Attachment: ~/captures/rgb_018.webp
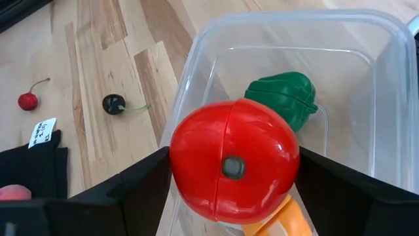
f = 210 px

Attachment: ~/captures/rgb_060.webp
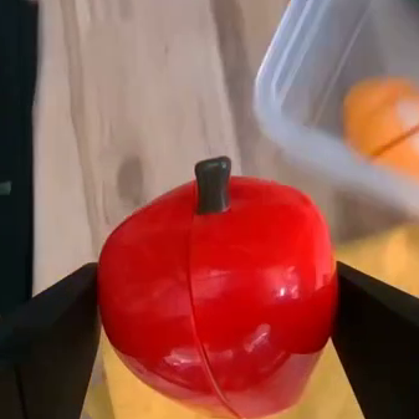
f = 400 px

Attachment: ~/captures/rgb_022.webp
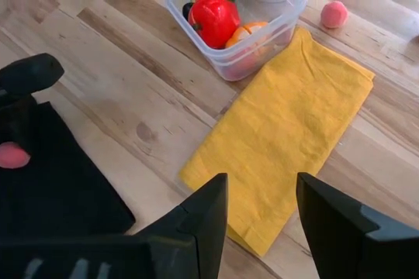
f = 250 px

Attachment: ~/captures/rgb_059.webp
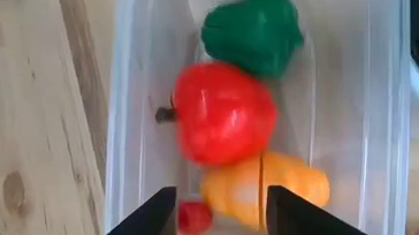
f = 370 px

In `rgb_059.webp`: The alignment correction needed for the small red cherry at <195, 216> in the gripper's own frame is 1cm left and 6cm down.
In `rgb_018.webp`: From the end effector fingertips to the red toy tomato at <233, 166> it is 3cm.
